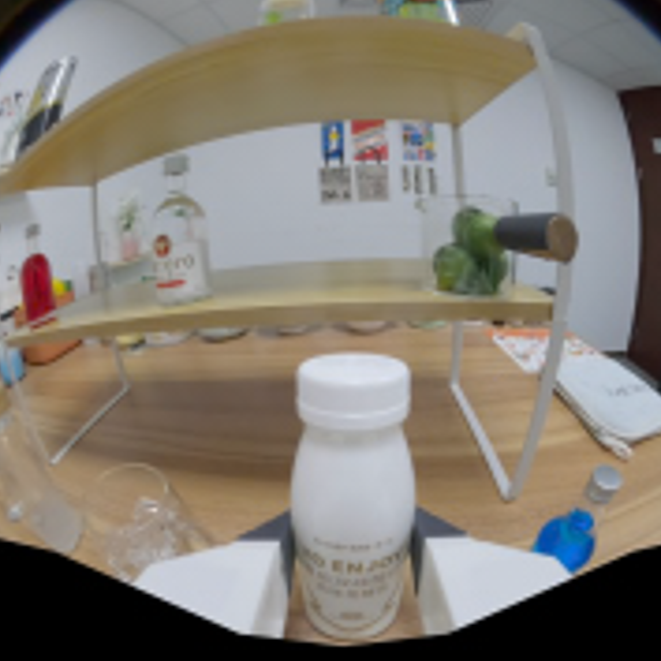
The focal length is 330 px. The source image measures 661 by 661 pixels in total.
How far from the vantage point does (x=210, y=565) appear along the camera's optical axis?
0.228 feet

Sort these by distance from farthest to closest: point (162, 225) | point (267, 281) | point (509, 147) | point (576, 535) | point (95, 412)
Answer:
point (509, 147) > point (95, 412) > point (267, 281) > point (162, 225) > point (576, 535)

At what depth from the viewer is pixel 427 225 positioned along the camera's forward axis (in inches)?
6.54

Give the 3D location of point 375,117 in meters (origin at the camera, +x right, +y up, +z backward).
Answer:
(0.044, 0.225, -0.286)

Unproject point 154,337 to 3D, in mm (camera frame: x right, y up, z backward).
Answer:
(-362, -10, -605)

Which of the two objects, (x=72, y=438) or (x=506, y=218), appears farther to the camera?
(x=72, y=438)

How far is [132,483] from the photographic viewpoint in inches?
6.43

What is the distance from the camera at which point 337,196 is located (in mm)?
1850

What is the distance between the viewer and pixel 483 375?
16.38 inches

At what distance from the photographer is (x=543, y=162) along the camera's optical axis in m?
1.63

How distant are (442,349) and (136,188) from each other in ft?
5.62

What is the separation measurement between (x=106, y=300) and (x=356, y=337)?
0.42 meters

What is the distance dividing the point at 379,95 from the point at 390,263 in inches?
6.61

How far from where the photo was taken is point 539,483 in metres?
0.21

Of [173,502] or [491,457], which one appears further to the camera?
[491,457]

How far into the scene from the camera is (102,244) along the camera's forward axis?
3.913 ft

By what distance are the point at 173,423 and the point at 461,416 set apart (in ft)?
1.08
